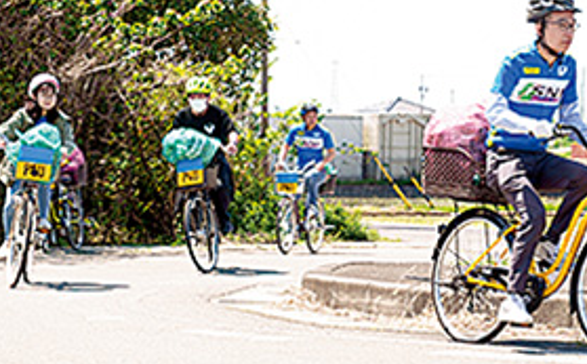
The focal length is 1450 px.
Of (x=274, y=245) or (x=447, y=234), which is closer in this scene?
(x=447, y=234)

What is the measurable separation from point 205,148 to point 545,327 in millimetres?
5824

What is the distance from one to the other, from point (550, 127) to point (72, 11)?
545 inches

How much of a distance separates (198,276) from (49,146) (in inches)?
99.9

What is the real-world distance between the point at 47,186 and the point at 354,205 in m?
33.6

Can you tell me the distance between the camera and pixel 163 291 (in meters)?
13.2

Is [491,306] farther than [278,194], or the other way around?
[278,194]

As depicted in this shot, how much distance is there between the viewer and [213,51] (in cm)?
2867

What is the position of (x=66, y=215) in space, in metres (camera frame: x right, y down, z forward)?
(-2.94, 0.44, 18.82)

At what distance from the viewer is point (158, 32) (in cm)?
2236

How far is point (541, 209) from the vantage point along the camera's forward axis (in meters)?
8.59

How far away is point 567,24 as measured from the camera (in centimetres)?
872

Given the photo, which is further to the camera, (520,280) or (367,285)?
(367,285)

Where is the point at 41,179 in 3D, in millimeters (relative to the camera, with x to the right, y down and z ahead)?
(-2255, -18, 12954)

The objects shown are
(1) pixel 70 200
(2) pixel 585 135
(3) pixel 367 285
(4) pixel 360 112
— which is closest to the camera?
(2) pixel 585 135

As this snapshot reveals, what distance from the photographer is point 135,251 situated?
19.0 metres

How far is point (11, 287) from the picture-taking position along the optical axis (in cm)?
1331

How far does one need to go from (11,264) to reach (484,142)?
5903 millimetres

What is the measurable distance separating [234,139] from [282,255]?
428cm

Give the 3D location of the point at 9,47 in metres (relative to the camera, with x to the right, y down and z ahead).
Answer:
(-4.10, -1.94, 20.84)

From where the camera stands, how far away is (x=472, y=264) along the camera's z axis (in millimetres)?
9330

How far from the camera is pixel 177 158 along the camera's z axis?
1484 centimetres

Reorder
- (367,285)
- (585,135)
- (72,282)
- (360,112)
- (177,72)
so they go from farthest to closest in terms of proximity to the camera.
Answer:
(360,112), (177,72), (72,282), (367,285), (585,135)
